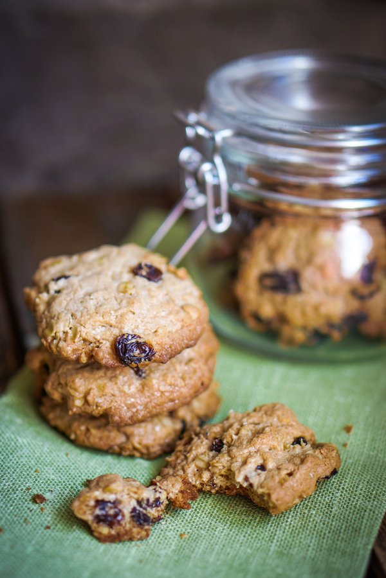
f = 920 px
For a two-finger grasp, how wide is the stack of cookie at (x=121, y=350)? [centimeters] approximately 6.3 cm
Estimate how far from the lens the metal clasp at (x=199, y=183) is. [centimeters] approximately 39.5 cm
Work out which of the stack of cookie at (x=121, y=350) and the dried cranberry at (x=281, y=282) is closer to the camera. the stack of cookie
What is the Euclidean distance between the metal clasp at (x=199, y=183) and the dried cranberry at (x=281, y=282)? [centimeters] approximately 5.9 cm
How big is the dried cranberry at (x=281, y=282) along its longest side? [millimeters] approximately 17 mm
